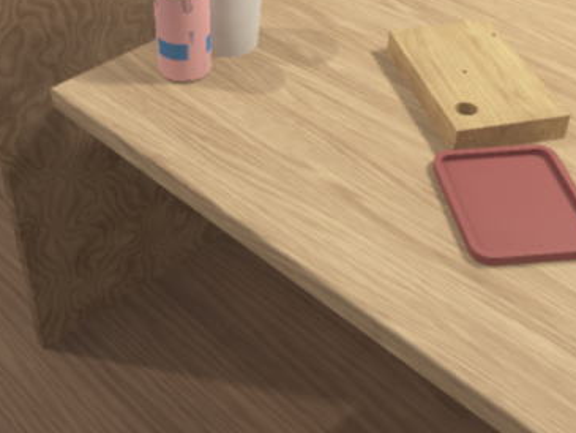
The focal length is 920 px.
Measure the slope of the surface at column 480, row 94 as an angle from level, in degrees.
0
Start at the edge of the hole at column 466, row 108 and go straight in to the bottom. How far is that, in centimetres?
1.5
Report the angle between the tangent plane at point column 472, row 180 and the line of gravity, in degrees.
90
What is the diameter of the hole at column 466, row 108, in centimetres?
2.6
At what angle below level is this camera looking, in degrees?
42
